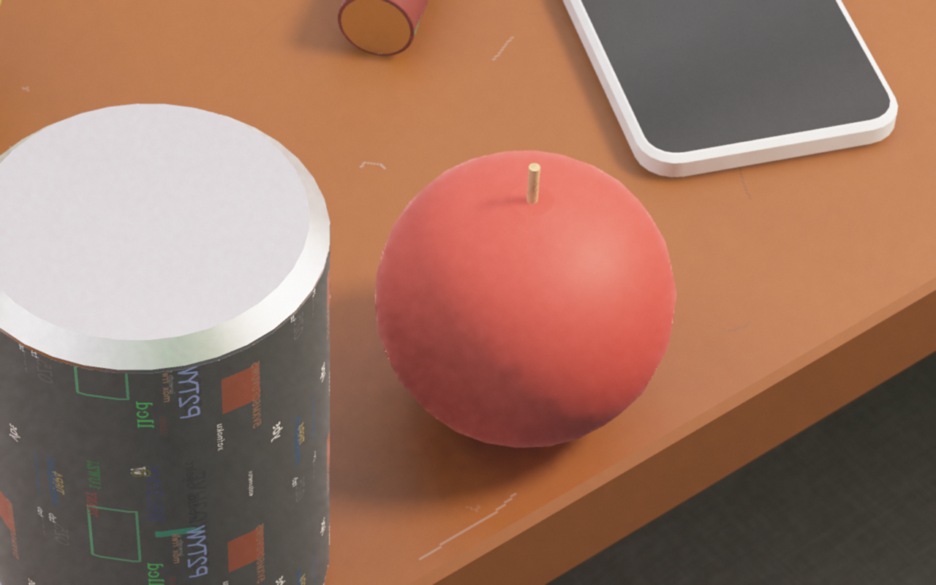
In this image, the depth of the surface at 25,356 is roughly 0.560 meters.
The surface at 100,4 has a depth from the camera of 0.786 meters.
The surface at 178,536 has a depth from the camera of 0.591 meters.
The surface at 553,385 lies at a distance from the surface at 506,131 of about 0.129 meters.
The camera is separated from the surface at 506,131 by 0.757 meters.
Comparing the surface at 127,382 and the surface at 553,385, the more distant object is the surface at 553,385.
